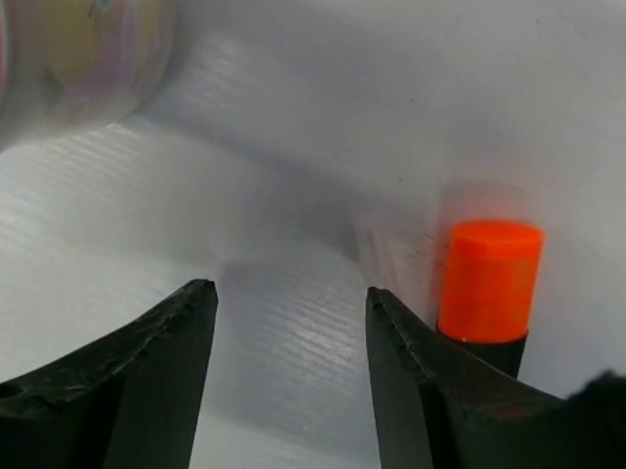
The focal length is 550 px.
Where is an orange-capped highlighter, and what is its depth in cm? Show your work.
Pixel: (493, 265)
Endpoints: (443, 285), (532, 302)
Size in the image = √((532 - 443)² + (302 - 285)²) = 91 px
Actual size ≈ 2.5 cm
Distance = focal length × actual size / size in the image = 550 × 2.5 / 91 = 15.1 cm
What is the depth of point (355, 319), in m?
0.170
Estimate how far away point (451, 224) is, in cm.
16.1
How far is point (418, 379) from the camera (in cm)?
8.3
